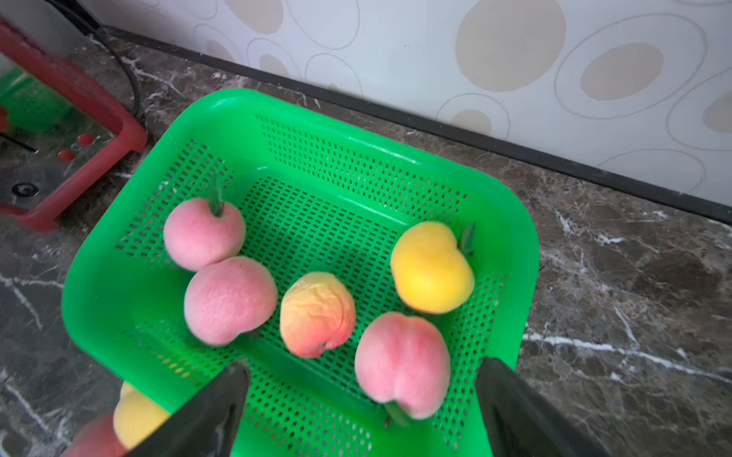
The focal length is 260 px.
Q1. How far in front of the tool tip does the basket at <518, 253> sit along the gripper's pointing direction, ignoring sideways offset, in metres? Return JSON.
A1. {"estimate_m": 0.114}

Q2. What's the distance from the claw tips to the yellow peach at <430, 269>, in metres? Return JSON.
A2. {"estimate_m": 0.147}

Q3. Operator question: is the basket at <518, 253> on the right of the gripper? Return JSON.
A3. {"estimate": true}

